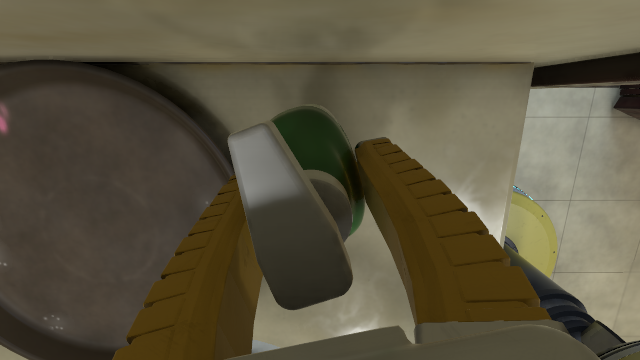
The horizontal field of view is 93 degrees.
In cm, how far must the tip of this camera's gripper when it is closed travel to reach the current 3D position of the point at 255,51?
10.0

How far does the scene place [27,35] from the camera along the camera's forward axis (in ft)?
0.49

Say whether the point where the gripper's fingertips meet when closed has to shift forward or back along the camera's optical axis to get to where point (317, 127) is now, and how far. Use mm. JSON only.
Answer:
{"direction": "back", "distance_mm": 24}

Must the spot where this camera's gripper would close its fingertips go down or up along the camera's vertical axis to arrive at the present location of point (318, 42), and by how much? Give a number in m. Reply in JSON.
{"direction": "up", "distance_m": 0.077}

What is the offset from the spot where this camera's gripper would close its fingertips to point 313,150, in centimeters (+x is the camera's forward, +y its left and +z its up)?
(-3.2, 0.0, 1.3)

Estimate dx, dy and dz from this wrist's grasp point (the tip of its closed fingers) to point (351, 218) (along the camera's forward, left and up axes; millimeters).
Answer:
(-60, -14, -14)

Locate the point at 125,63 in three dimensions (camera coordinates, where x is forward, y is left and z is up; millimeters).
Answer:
(259, 166, 99)

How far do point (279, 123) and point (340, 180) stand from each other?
43 mm

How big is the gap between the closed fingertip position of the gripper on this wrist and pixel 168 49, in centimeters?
12.8

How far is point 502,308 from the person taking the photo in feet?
0.19

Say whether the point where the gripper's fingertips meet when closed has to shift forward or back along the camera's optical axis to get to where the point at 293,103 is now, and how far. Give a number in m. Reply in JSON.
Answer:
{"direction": "forward", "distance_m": 0.102}

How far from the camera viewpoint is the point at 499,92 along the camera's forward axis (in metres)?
0.27

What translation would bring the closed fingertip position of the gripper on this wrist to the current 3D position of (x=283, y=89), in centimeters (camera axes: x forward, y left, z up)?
(9.8, 2.9, 8.0)

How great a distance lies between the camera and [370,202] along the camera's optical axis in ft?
0.46

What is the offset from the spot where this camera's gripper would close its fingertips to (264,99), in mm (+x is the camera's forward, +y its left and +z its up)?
(101, 46, 71)

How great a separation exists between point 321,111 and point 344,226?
0.07m

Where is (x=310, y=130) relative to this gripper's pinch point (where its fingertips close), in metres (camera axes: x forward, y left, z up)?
(-0.026, 0.002, 0.023)

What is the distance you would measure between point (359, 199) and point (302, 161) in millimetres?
40

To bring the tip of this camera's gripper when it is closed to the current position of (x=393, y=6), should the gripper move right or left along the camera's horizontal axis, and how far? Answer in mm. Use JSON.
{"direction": "right", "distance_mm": 28}

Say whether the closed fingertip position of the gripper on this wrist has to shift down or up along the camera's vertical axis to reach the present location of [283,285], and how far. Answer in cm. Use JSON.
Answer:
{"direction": "down", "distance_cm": 2.7}
